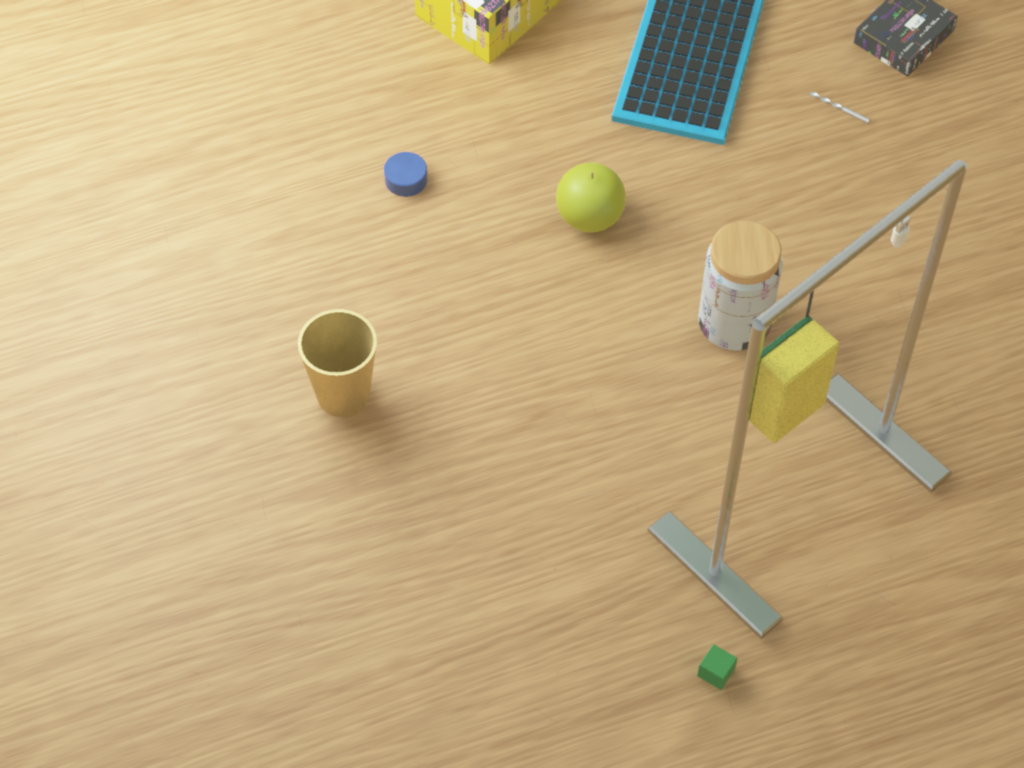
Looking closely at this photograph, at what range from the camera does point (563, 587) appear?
2181 mm

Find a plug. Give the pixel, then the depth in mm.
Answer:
(900,233), 1895 mm

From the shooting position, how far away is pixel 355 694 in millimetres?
2120

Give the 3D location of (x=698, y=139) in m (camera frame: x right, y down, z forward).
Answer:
(0.209, -0.274, 2.475)

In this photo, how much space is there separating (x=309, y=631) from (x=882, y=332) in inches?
27.05

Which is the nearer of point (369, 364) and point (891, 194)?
point (369, 364)

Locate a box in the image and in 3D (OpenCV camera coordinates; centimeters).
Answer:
(905, 32), at (45.1, -40.2, 252.7)

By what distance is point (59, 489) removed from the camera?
7.340 feet

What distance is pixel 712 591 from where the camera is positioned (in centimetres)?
217.4

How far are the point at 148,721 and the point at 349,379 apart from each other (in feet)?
1.274

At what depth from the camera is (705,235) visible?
2409 mm

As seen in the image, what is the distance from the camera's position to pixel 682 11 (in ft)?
8.387

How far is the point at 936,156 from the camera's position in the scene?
2.467 m

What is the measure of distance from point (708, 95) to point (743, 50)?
0.267 ft

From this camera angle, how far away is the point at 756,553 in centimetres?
220.2

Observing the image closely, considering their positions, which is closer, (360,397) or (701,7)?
(360,397)

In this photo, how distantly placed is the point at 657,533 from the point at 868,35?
68.9 centimetres

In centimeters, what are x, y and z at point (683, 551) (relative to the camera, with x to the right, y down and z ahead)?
(17.0, 16.6, 219.0)

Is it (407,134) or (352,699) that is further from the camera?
(407,134)
